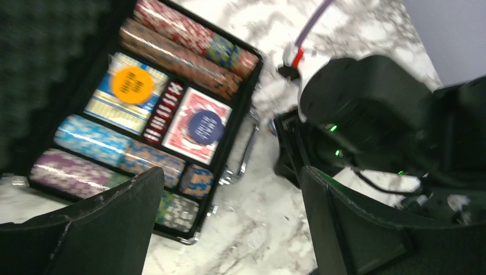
| the blue disc z distance from camera (cm) | 34 |
